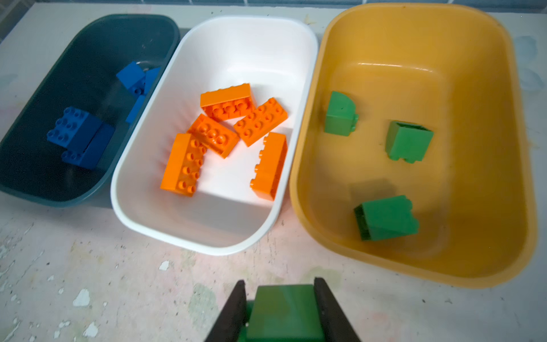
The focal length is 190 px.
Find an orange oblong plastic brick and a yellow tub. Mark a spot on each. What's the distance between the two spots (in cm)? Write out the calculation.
Orange oblong plastic brick: at (226, 103), depth ≈ 24.0 cm
Yellow tub: at (420, 62), depth ≈ 23.4 cm
Gap across the image ≈ 24.1 cm
Depth gap = 24.0 − 23.4 = 0.6 cm
Straight-line distance = √(gap across the image² + depth gap²) = √(24.1² + 0.6²) = 24.1 cm
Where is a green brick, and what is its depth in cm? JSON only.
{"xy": [409, 138], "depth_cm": 19.3}
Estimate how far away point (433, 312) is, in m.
0.170
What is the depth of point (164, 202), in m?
0.225
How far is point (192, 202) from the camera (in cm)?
23.0
